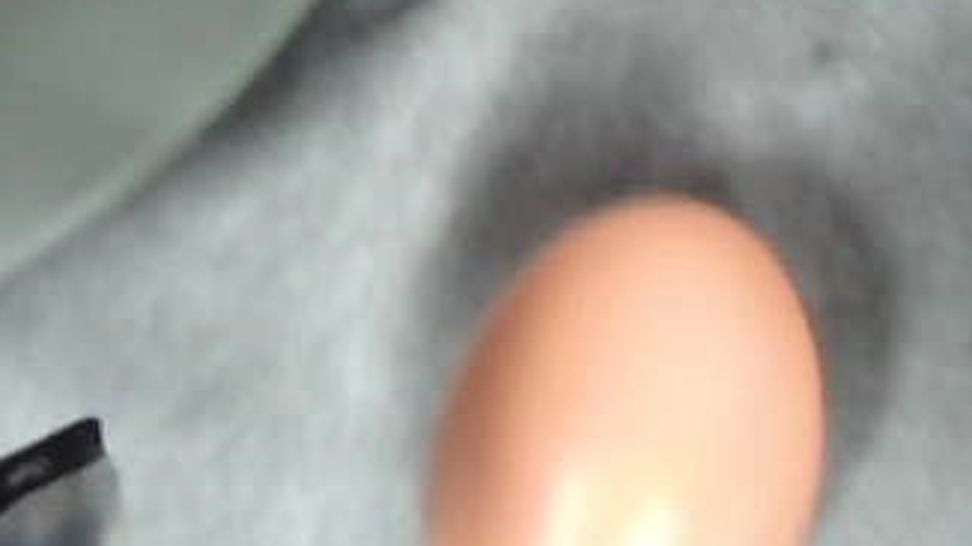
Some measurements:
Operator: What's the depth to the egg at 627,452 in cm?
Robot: 14.0
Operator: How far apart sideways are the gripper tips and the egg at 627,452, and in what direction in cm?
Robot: 0.4 to the right
